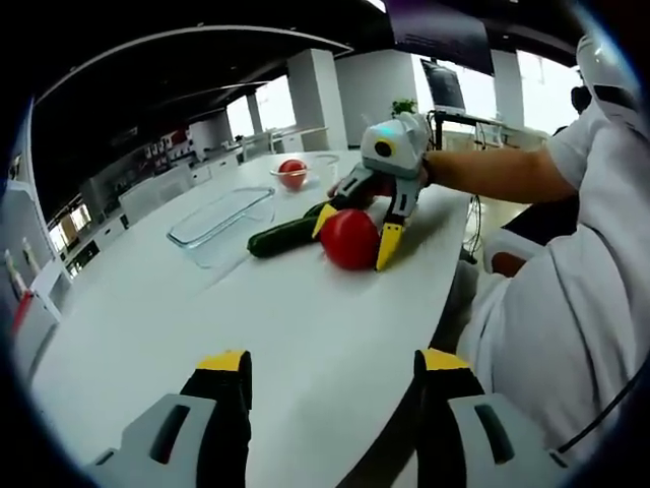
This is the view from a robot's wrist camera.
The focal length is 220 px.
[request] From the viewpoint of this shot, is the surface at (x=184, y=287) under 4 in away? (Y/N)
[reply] N
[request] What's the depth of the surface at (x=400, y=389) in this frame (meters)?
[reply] The depth is 0.126 m.
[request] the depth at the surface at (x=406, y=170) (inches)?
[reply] About 9.9 in from the camera.
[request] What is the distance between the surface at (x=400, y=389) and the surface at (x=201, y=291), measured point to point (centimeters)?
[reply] About 26.5 cm, straight-line.
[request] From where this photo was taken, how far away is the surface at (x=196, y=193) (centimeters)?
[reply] I'd estimate 78.9 cm.
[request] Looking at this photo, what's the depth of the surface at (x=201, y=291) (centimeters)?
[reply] About 25.2 cm.
